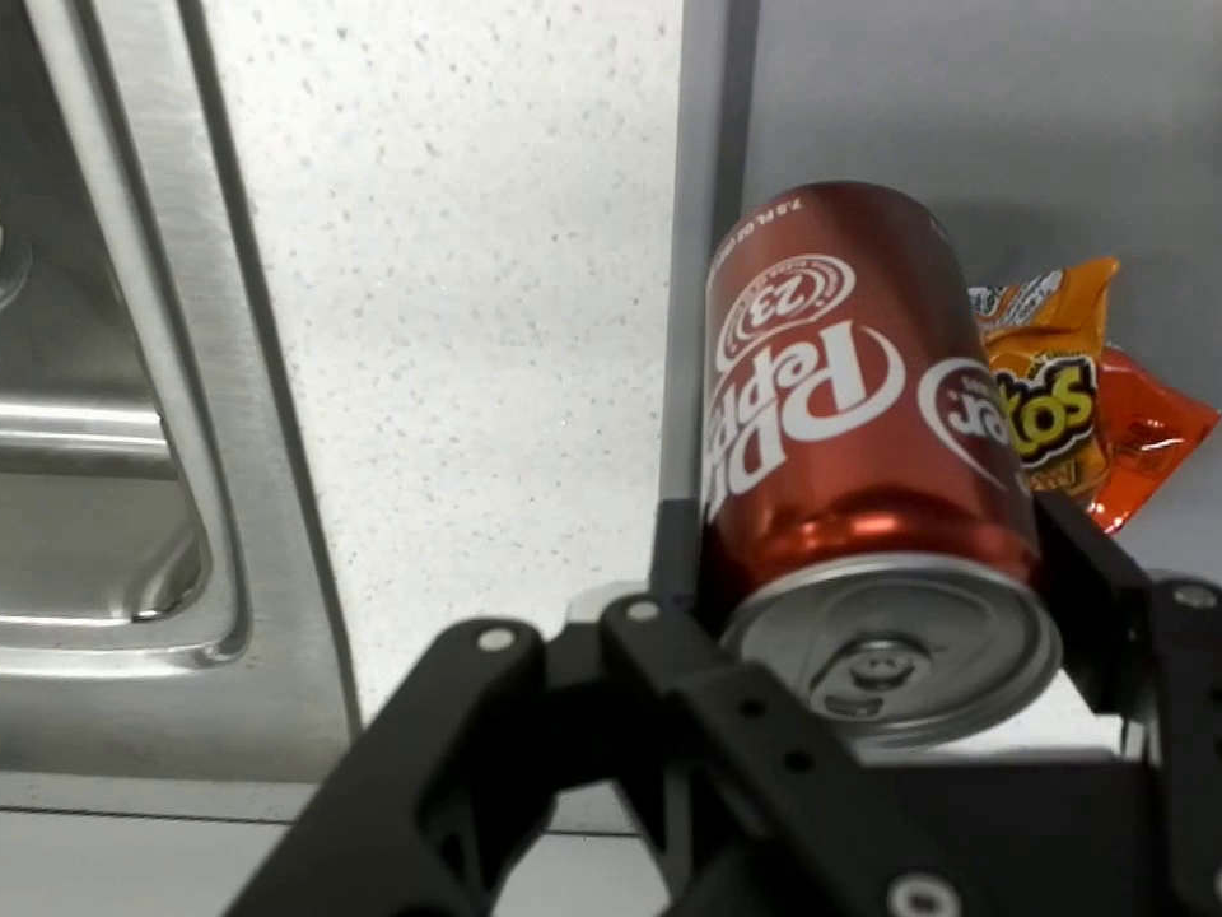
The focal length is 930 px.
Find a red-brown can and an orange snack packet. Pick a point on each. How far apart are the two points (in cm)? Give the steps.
Red-brown can: pixel (867, 552), depth ≈ 13.2 cm
Orange snack packet: pixel (1161, 422), depth ≈ 28.6 cm
Difference in the image plane ≈ 12.2 cm
Depth difference = 28.6 - 13.2 = 15.4 cm
Total distance = √(difference in the image plane² + depth difference²) = √(12.2² + 15.4²) = 19.6 cm
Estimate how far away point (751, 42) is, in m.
0.254
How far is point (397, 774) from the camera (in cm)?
9.2
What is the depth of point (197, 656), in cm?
40.3
